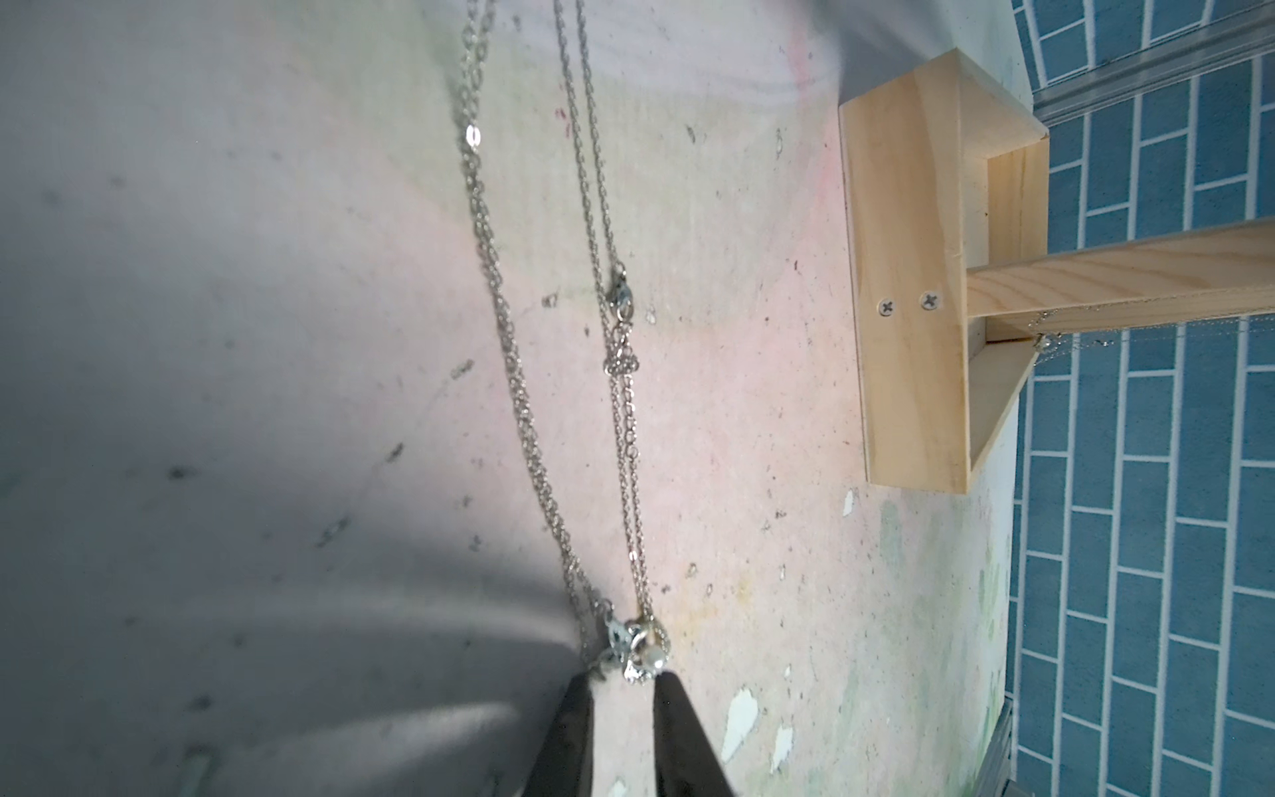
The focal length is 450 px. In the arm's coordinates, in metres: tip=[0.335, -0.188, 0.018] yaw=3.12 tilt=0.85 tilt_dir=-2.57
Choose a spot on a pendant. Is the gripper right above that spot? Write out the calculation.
Pendant: at (634, 645)
Spot straight below the gripper: (597, 663)
Error right in the picture: about 0.011 m
Error up in the picture: about 0.000 m
Picture right, in the arm's axes = (cos(yaw), sin(yaw)) = (cos(3.12), sin(3.12)) = (-1.000, 0.022)
Picture up, in the arm's axes = (-sin(yaw), cos(yaw)) = (-0.022, -1.000)
Move = error right * picture right + error up * picture up = 0.011 * (-1.000, 0.022) + 0.000 * (-0.022, -1.000) = (-0.011, 0.000) m
Goal = tip + move = (0.335, -0.188) + (-0.011, 0.000) = (0.324, -0.188) m
Length of the move = sqrt((-0.011)^2 + 0.000^2) = 0.011 m
Lined up (within 0.02 m)? 0.011 < 0.02, so yes
